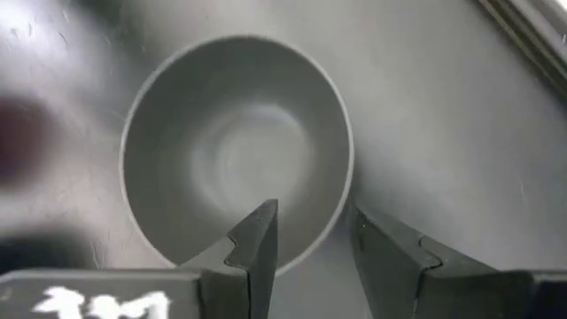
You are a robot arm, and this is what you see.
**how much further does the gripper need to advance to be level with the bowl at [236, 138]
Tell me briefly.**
To be level with the bowl at [236, 138], the gripper must still advance 5 in.

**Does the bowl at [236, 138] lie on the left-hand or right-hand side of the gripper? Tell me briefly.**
To reach the bowl at [236, 138], the hand has to go left.

